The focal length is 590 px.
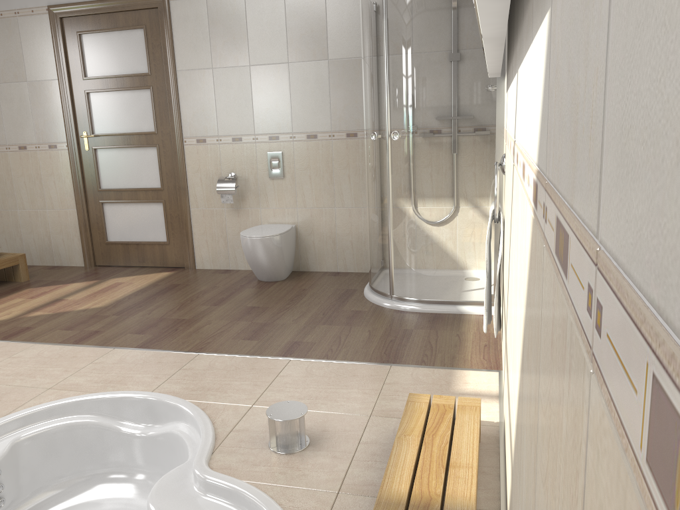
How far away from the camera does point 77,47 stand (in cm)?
471

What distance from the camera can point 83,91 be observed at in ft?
15.7

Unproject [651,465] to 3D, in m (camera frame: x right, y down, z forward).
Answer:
(0.10, 0.06, 0.18)

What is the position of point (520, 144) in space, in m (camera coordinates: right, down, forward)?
(0.35, -0.21, 1.12)

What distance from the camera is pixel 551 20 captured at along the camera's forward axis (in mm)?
537

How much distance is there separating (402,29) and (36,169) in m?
3.49

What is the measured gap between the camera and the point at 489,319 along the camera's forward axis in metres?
2.97

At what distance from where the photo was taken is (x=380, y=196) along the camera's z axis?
3578 millimetres

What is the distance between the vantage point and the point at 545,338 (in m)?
0.55

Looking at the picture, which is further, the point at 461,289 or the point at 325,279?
the point at 325,279

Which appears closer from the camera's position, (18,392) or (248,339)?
(18,392)

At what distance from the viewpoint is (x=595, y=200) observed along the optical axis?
29 centimetres

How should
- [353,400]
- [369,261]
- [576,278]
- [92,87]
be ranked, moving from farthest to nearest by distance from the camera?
[92,87] → [369,261] → [353,400] → [576,278]

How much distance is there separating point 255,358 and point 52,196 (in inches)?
123

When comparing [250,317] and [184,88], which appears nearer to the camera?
[250,317]

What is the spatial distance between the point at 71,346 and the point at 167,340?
513 mm

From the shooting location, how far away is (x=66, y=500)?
2.48 metres

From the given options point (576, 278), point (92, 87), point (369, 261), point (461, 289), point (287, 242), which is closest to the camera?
point (576, 278)

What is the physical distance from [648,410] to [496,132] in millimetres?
3210

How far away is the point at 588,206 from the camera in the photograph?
1.02 feet

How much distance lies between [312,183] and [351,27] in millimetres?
1142

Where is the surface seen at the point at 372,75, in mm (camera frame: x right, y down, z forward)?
(193, -1056, 3460)

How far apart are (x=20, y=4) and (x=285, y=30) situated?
226cm
